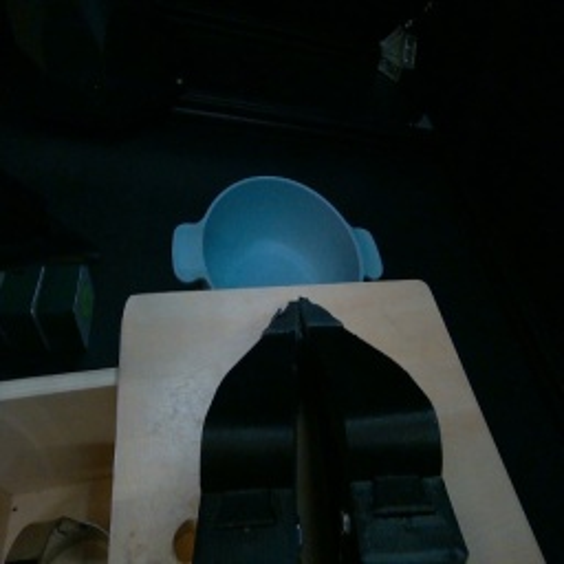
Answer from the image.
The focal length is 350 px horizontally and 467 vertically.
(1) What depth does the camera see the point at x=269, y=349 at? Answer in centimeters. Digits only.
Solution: 10.3
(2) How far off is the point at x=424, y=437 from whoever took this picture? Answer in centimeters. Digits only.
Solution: 7.1
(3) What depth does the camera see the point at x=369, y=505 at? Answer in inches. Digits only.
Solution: 2.7
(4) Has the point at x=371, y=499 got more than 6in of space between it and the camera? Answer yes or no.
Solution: no
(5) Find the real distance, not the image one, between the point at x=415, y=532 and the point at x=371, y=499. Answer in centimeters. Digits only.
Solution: 0.9
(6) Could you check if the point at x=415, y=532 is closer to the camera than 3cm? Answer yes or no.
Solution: no
